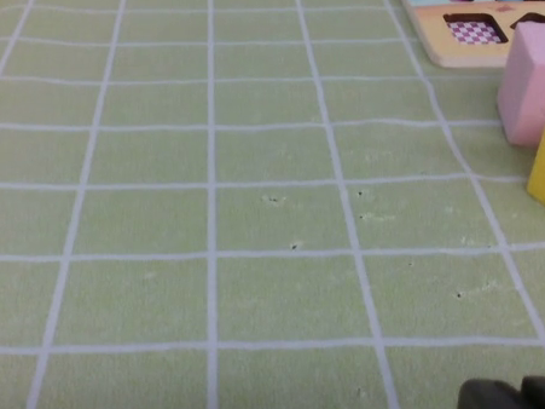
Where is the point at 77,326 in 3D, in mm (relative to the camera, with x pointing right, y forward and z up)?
(-59, 219, -37)

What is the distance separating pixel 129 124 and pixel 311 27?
0.13 meters

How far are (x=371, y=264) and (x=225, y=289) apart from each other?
50mm

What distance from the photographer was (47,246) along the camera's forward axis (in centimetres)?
24.9

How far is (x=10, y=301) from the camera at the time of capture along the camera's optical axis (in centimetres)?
22.6

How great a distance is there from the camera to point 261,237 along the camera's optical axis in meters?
0.26

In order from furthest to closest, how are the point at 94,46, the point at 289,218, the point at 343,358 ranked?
the point at 94,46, the point at 289,218, the point at 343,358

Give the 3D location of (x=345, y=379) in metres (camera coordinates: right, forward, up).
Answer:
(0.020, 0.206, -0.049)

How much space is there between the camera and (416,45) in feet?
1.26

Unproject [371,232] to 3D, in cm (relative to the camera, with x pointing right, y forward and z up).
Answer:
(3.5, 26.1, -1.0)

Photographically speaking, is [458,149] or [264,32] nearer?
[458,149]

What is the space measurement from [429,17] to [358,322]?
0.23m

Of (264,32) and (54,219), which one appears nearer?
(54,219)

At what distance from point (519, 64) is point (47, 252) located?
19.7 centimetres

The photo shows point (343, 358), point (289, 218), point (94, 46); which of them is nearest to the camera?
point (343, 358)

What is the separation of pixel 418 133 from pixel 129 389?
0.17 meters

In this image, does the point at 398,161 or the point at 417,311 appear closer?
the point at 417,311

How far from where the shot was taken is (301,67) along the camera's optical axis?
14.34 inches

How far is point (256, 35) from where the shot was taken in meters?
0.39

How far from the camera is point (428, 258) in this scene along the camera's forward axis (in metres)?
0.25

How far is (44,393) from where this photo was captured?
0.20 metres

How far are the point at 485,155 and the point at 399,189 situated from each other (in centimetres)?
4.4

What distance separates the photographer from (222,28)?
0.40 metres
